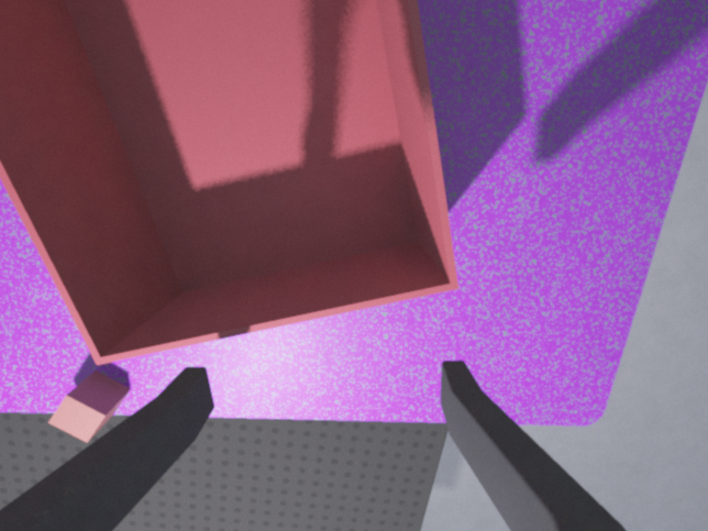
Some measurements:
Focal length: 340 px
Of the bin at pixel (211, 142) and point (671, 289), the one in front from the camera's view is the bin at pixel (211, 142).
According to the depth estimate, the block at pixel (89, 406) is 9.8 inches from the camera.
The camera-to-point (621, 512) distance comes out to 62.8 inches.
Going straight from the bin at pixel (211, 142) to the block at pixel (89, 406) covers 8.0 inches.
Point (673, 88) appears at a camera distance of 8.3 inches.
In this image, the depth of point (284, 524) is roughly 12.8 inches.
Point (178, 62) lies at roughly 8.1 inches from the camera.
